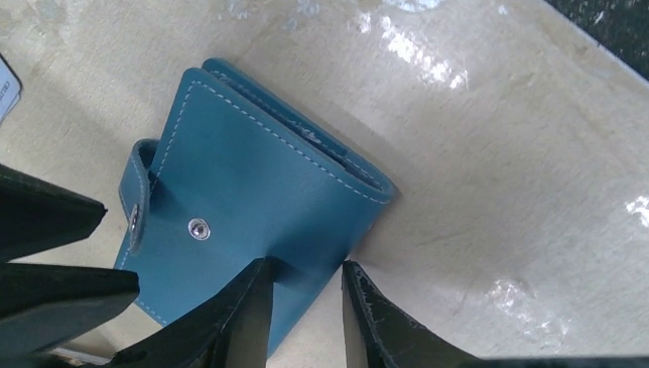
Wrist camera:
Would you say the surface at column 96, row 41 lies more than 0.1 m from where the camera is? yes
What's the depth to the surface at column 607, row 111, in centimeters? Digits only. 11.3
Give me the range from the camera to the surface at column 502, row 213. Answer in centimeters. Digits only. 13.1
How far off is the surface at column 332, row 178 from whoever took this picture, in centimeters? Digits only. 13.4
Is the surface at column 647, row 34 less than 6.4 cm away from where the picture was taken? no
